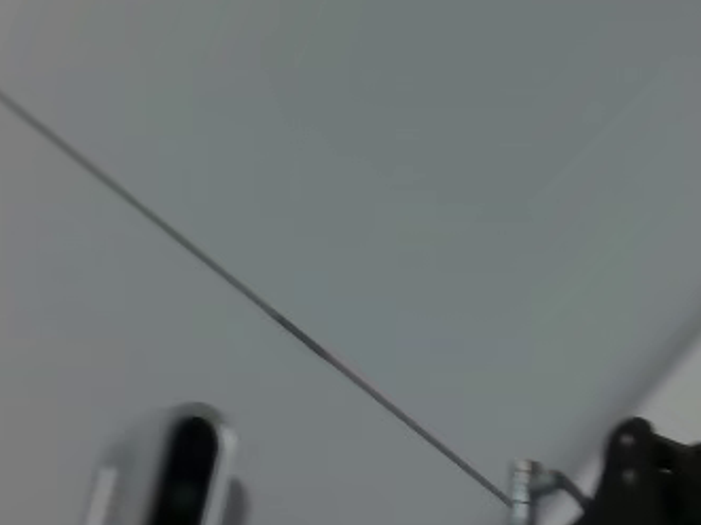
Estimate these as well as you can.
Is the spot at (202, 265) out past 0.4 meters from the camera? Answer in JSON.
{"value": true}
